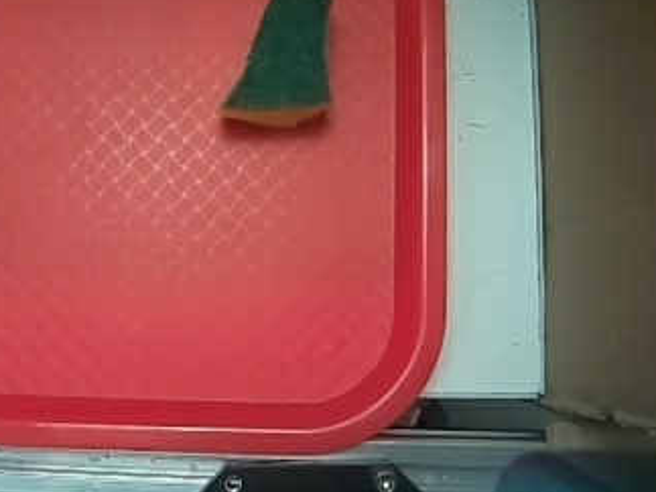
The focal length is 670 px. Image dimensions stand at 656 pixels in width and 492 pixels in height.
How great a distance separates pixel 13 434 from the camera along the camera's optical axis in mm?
248

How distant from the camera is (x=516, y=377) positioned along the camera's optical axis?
0.963 feet

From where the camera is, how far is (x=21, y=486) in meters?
0.255

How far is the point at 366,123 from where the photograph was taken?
0.292m

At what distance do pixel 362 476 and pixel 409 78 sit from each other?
0.162 m

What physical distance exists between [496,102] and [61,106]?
18.8 centimetres

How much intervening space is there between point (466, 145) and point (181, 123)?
0.122m

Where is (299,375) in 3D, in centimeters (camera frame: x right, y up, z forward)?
(-1.1, -5.3, 27.6)

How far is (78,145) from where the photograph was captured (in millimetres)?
272

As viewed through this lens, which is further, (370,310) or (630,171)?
(370,310)

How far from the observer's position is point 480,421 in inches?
11.35

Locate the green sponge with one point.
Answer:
[281,57]

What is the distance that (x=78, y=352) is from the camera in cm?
26.4

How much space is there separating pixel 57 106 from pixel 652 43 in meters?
0.223

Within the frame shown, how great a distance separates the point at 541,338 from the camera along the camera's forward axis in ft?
0.974

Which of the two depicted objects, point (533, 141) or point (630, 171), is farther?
point (533, 141)

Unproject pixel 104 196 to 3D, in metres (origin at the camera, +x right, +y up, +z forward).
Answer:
(-0.092, 0.021, 0.272)

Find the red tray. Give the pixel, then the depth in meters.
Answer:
(206, 287), 0.274 meters
